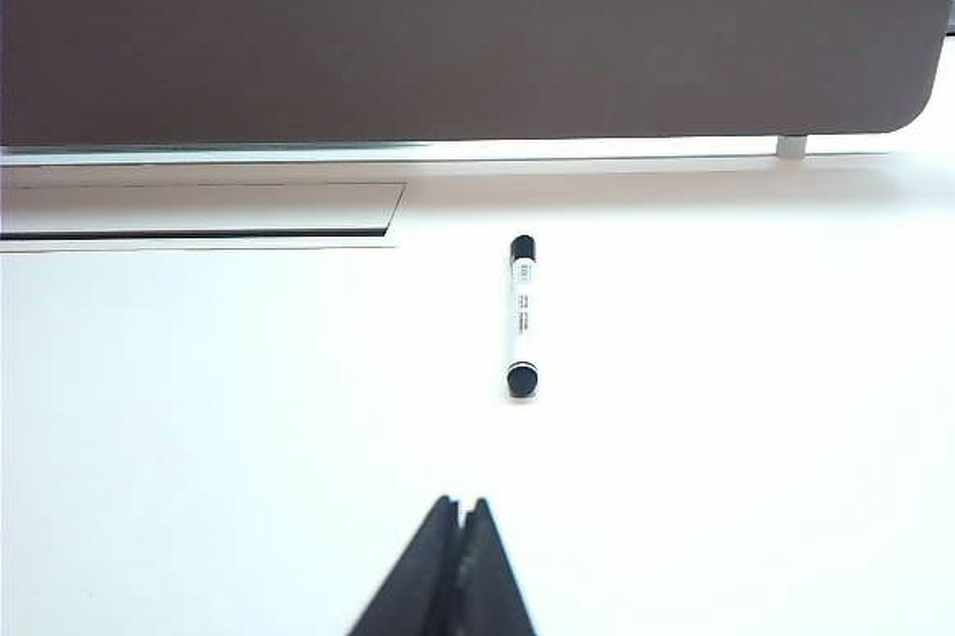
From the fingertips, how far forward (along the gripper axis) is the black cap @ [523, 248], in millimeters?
approx. 330 mm
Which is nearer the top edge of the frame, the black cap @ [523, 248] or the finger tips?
the black cap @ [523, 248]
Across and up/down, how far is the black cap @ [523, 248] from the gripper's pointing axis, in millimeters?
left by 5 mm, down by 166 mm
